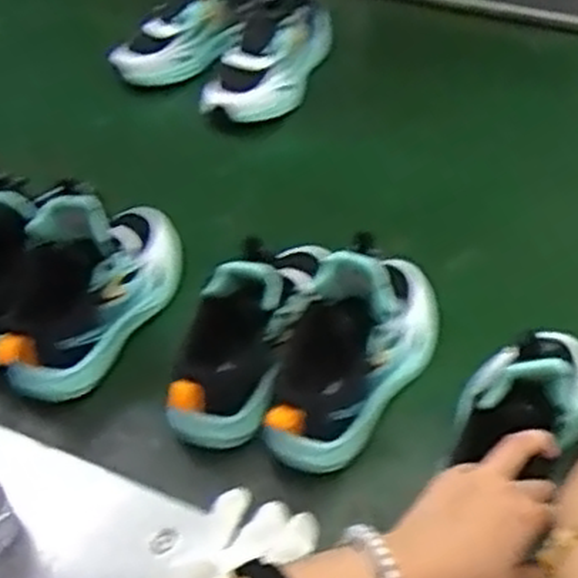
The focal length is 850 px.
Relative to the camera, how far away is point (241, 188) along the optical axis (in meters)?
0.97

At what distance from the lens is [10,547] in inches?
23.70

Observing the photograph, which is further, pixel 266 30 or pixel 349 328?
pixel 266 30

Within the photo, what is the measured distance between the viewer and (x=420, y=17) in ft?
3.50

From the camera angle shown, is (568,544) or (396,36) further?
(396,36)

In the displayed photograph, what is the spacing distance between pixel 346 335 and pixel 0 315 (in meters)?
0.28

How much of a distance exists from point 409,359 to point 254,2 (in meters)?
0.47

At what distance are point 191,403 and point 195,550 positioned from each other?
0.10 meters

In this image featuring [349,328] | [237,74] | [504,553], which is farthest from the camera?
[237,74]

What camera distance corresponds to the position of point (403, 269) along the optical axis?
722mm

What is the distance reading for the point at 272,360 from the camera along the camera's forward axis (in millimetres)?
667

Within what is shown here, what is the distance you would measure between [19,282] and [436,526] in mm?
408

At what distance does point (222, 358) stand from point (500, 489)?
0.771 feet

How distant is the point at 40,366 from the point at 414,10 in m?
0.67

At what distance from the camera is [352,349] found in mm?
635

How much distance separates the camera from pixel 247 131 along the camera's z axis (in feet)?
3.04

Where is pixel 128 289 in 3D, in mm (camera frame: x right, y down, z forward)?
(-139, 1, 735)

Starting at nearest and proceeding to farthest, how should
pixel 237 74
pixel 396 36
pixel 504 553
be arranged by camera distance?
pixel 504 553
pixel 237 74
pixel 396 36

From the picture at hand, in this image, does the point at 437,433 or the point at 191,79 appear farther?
the point at 191,79

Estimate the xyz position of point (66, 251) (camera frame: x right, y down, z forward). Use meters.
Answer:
(-0.184, -0.031, 0.704)

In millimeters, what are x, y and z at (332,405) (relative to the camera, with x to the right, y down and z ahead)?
(32, 86, 622)

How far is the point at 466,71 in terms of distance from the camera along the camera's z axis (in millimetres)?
1001

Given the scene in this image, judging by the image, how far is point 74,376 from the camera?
2.276 feet
